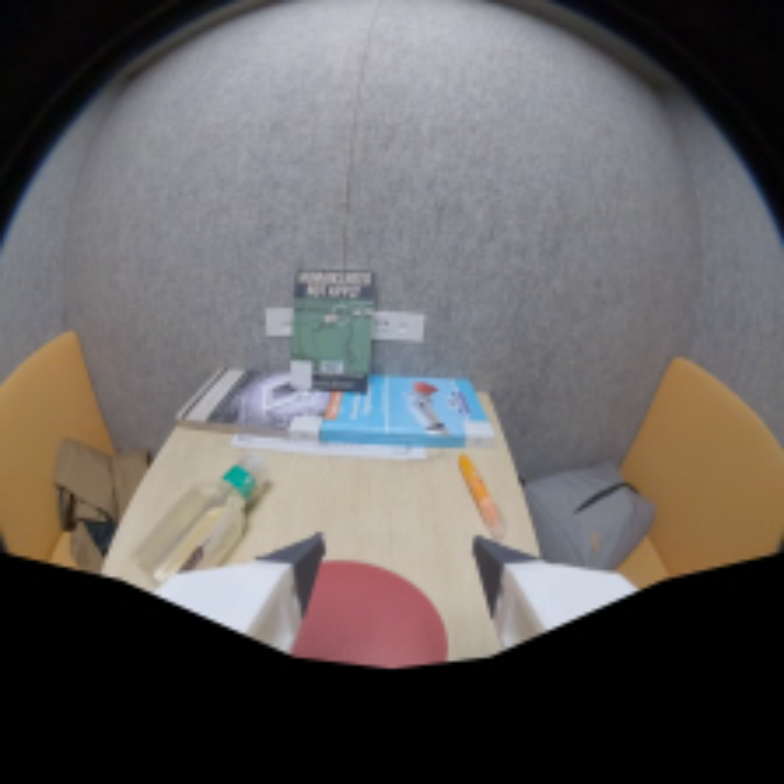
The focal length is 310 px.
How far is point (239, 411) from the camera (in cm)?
45.0
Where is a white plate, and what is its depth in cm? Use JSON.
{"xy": [400, 327], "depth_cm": 54.3}
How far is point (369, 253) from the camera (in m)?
0.484
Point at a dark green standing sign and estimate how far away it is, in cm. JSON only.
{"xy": [334, 327], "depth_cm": 50.0}
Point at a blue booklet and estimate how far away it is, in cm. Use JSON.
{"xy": [404, 411], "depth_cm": 48.1}
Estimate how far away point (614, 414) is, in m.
0.654
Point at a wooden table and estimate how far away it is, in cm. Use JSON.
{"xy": [404, 498], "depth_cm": 35.1}
